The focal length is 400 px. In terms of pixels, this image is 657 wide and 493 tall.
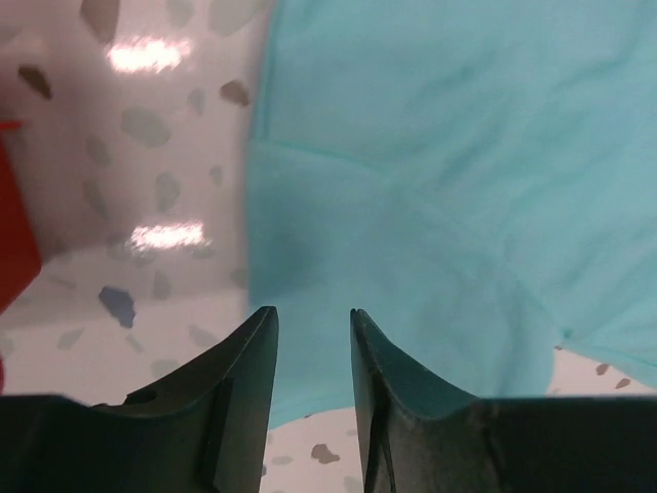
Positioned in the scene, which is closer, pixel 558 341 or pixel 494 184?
pixel 494 184

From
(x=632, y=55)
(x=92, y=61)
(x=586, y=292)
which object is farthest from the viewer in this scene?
(x=586, y=292)

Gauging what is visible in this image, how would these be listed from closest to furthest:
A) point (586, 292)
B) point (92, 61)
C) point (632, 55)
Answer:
point (92, 61)
point (632, 55)
point (586, 292)

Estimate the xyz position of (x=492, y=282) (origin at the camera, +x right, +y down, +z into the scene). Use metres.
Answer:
(0.081, 0.017, 0.206)

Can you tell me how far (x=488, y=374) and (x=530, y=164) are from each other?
12.0 cm

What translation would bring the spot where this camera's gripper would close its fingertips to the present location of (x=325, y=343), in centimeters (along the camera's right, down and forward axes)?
(0.4, 2.3, 5.3)

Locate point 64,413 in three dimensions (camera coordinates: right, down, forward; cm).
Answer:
(-2.3, 1.4, 3.4)

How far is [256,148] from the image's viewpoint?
0.16 meters

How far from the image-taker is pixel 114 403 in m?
0.19

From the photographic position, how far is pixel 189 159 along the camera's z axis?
0.518ft

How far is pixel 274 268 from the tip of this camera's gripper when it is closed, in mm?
42

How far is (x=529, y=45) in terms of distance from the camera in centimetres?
16.5

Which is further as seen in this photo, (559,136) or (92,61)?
(559,136)

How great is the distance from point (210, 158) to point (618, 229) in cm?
20.7

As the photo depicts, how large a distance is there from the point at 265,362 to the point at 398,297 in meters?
0.10

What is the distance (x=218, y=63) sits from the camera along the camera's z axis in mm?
147

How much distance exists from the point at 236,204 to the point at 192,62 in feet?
0.18

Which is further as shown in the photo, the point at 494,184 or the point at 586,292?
the point at 586,292

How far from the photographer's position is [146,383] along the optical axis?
0.628 feet

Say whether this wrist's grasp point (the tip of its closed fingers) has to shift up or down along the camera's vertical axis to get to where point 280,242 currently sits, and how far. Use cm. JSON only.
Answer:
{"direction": "up", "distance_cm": 2.7}

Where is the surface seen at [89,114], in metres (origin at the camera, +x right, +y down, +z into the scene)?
(-0.090, -0.050, 0.146)

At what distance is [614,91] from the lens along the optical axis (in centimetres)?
17.9

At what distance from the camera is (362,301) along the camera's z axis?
0.20 meters

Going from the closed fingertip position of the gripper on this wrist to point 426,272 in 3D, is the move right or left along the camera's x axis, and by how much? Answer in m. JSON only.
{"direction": "right", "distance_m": 0.053}

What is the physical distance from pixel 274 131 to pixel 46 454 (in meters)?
0.14

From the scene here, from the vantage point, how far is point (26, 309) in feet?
0.55

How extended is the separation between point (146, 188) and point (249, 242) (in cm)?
4.7
